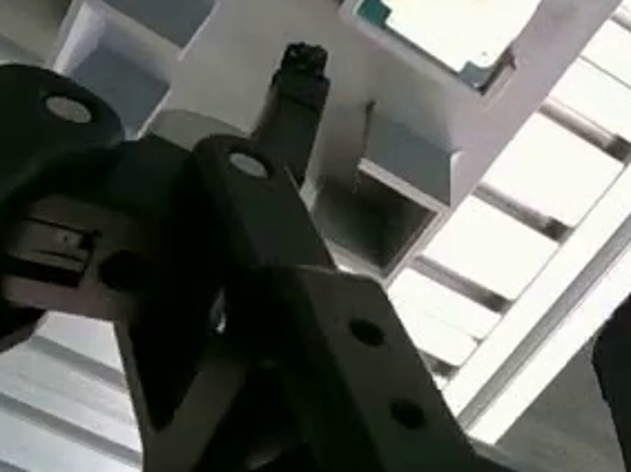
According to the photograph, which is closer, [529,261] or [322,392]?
[322,392]

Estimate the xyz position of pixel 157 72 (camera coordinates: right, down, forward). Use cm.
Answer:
(-5.3, -5.5, 31.0)

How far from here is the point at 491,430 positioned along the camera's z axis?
0.381m

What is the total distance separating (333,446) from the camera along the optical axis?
77 mm

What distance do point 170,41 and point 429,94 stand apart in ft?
0.291

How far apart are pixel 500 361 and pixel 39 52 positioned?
211 millimetres

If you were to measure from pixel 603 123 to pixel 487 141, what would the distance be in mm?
42

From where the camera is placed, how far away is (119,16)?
0.855 ft

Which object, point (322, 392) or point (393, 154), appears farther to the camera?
point (393, 154)

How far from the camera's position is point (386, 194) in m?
0.322

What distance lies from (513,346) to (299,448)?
0.949 ft

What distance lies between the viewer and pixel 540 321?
0.352 metres

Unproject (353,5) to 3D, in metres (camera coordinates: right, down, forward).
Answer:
(0.012, -0.071, 0.276)

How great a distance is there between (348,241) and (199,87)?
7.4cm

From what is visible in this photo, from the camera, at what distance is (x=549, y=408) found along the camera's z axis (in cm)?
147.1

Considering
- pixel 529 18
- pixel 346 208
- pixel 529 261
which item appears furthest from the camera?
pixel 529 261

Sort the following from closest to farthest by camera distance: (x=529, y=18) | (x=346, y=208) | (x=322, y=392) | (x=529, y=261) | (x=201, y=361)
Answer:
(x=322, y=392) < (x=201, y=361) < (x=529, y=18) < (x=346, y=208) < (x=529, y=261)

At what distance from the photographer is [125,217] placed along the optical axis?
10.2 cm

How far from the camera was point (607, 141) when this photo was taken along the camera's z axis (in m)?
0.311

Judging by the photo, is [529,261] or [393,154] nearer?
[393,154]

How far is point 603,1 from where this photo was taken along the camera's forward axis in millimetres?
276

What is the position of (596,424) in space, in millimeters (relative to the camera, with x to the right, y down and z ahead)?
(487, 327, 1483)
